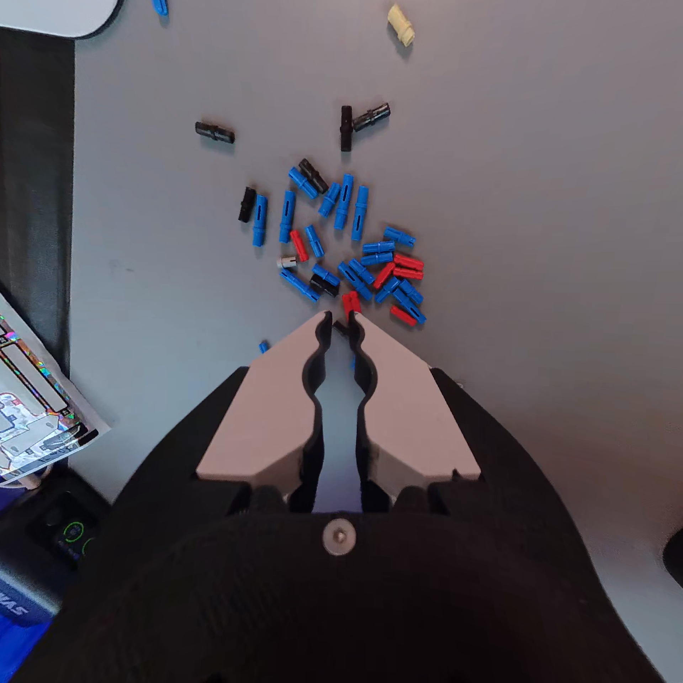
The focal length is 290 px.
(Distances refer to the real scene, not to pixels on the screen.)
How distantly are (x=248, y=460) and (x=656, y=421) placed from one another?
0.236 metres

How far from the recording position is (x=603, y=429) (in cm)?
17.6

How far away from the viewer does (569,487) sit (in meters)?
0.195

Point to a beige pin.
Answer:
(401, 26)

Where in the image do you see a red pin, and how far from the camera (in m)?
(350, 301), 0.155 m

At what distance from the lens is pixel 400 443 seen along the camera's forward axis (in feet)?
0.234

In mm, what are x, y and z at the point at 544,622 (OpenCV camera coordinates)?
(29, 40, 41)

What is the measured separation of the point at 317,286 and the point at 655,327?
0.180 meters

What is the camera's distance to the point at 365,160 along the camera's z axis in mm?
132

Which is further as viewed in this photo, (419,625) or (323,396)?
(323,396)

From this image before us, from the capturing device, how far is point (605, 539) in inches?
8.24

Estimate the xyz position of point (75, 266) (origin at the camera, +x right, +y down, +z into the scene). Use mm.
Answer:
(-148, -42, 160)

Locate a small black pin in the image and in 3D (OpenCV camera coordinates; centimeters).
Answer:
[339,327], at (-0.1, -0.8, 16.0)

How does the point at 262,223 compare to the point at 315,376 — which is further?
the point at 262,223

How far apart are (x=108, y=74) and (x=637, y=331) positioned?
0.285m

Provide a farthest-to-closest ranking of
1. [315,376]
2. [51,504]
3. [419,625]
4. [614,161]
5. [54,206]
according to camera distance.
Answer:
[51,504] > [54,206] > [614,161] > [315,376] > [419,625]

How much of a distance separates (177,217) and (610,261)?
21.8cm

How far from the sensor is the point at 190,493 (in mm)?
60

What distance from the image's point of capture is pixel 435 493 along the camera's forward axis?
0.062m

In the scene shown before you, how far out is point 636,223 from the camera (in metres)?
0.134
